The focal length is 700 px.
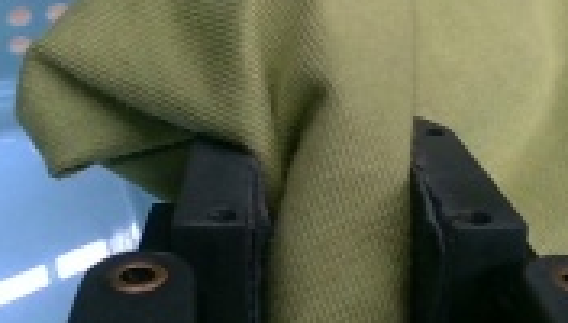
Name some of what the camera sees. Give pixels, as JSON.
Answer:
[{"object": "garment", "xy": [482, 56]}]

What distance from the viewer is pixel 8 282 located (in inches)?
9.88

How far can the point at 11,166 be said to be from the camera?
0.28 meters

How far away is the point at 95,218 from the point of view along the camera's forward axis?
10.77 inches

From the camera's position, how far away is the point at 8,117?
0.28 meters

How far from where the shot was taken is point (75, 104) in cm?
10.0

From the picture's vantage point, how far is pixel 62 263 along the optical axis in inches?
10.25
